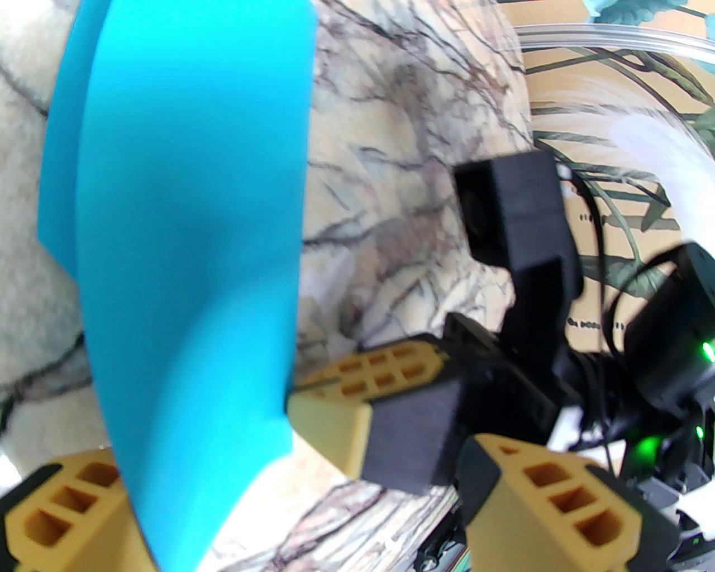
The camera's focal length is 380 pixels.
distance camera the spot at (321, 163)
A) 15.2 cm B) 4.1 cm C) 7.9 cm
A)
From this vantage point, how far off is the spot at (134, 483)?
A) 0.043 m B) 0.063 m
B)
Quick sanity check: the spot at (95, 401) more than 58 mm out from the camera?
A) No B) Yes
B)
